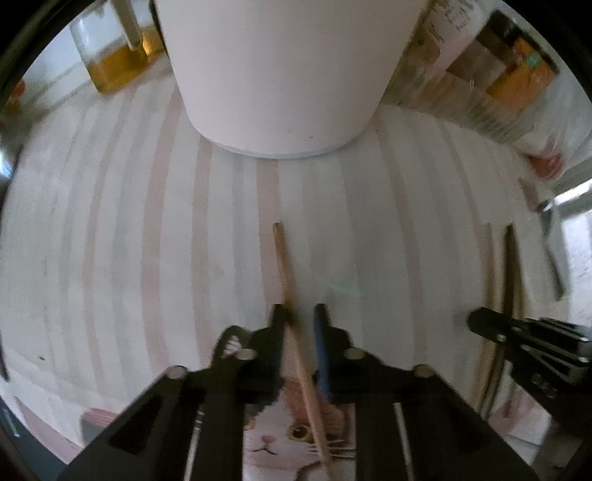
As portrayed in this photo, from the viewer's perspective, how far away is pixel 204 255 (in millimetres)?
122

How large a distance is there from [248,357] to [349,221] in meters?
0.096

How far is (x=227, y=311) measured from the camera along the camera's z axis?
11.8cm

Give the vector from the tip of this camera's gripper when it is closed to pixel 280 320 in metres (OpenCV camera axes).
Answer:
(-0.008, -0.002, -0.027)

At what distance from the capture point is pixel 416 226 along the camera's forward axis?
0.459ft

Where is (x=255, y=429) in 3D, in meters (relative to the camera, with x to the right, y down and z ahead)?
(-0.026, 0.109, 0.106)

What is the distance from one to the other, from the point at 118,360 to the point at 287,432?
0.119m

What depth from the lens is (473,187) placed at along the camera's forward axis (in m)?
0.156

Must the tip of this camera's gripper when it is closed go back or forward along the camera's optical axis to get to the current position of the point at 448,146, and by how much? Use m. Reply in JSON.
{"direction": "forward", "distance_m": 0.029}

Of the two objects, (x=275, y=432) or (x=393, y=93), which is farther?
(x=393, y=93)

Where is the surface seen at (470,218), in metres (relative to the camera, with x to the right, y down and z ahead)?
(0.145, -0.028, 0.149)

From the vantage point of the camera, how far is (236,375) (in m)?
0.067

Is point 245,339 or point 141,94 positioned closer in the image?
point 245,339

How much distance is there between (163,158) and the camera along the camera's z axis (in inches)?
5.07

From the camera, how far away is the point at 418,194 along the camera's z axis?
5.70 inches

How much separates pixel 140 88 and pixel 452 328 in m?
0.345

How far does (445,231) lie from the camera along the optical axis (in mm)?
143

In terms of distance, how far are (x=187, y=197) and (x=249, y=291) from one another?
0.070 metres

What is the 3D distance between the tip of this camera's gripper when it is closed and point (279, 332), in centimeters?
3.7

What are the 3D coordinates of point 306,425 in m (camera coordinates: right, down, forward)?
(0.006, 0.105, 0.107)

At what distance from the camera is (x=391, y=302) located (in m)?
0.129

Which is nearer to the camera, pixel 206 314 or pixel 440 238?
pixel 206 314

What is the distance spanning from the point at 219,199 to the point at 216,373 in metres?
0.097

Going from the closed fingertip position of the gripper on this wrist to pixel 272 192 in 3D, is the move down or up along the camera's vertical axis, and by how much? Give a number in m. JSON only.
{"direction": "up", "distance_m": 0.070}

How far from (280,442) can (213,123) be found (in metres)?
0.194
